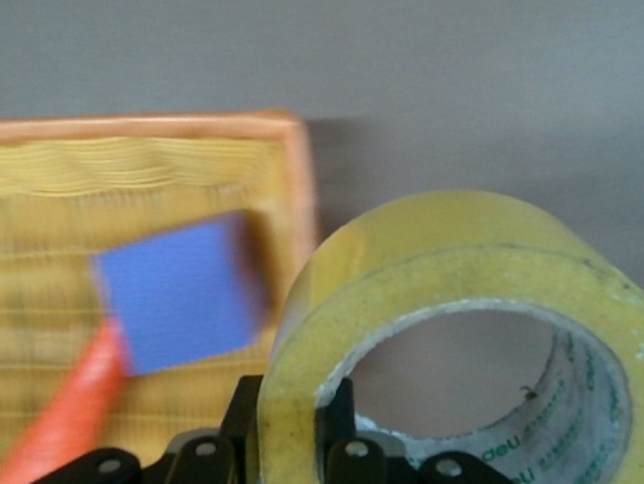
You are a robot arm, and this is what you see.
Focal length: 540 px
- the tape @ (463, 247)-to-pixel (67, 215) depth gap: 19.6cm
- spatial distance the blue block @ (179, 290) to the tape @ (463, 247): 16.3cm
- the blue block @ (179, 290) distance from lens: 24.7cm
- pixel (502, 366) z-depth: 31.5cm
